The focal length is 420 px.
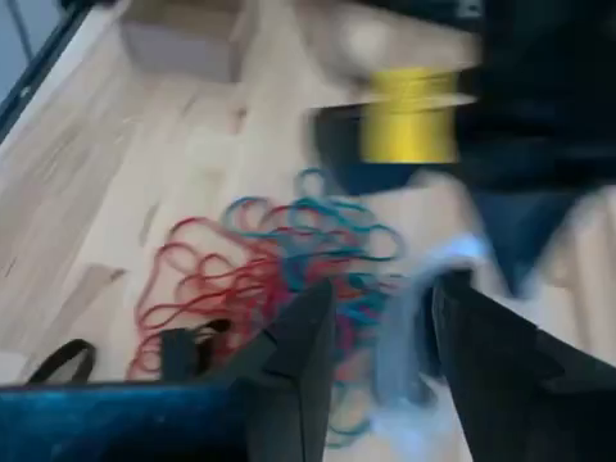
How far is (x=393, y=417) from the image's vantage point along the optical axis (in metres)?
0.31

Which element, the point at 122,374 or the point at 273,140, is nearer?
the point at 122,374

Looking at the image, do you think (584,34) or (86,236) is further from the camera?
(86,236)

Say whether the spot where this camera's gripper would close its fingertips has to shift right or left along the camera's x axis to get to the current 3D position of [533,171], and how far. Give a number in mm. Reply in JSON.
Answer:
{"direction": "right", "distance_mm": 60}

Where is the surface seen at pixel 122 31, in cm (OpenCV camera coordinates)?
(-16.8, -18.2, 39.3)

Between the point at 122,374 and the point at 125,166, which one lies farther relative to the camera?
the point at 125,166

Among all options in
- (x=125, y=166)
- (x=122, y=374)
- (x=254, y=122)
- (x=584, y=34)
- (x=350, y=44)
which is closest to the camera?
(x=584, y=34)

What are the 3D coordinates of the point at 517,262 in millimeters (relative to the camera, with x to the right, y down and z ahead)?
(95, 14, 179)

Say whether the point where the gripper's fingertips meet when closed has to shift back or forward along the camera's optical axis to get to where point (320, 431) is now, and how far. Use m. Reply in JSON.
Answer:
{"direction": "back", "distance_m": 0.024}

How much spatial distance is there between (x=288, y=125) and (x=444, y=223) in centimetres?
18.0

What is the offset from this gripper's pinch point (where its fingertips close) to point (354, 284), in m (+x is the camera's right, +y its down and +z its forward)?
(0.018, 0.025, 0.230)

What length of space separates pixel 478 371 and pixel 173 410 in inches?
2.35

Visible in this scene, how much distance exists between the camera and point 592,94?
4.68 inches

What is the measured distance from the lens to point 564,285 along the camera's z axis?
0.37 m

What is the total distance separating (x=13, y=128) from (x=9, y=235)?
10.3 cm

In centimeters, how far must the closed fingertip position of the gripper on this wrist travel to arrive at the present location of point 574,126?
8.7

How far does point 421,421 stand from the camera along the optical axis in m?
0.31

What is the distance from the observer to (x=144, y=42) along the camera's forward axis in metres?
0.40

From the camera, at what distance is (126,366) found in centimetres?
30.8

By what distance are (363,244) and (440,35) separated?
0.31 metres

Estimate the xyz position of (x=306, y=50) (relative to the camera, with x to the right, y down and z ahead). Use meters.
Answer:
(-0.001, -0.199, 0.460)

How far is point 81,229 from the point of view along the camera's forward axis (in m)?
0.35

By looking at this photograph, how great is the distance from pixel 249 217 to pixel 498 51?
0.26 m

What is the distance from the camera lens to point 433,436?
30.3 centimetres

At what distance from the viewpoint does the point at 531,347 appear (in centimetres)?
6.6

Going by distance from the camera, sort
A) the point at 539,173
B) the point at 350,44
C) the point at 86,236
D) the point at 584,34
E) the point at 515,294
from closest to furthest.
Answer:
the point at 584,34 → the point at 539,173 → the point at 515,294 → the point at 86,236 → the point at 350,44

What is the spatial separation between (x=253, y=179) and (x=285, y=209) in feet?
0.14
